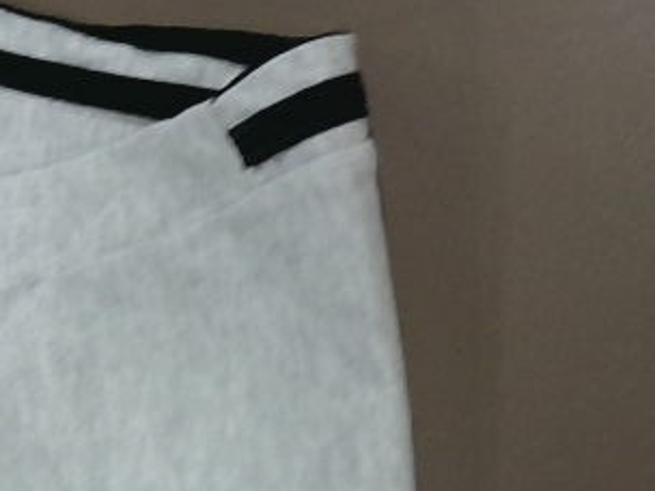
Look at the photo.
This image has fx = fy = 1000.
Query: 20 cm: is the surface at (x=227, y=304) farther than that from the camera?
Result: Yes.
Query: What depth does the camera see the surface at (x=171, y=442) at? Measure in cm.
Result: Its depth is about 26.4 cm.
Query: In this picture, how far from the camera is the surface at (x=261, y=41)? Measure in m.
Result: Depth: 0.280 m.
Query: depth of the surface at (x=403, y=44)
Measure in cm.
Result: 26.9 cm, roughly.
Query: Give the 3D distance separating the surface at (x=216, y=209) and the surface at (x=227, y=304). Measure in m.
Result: That's roughly 0.025 m.
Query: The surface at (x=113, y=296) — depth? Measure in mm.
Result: The surface at (x=113, y=296) sits about 276 mm away.
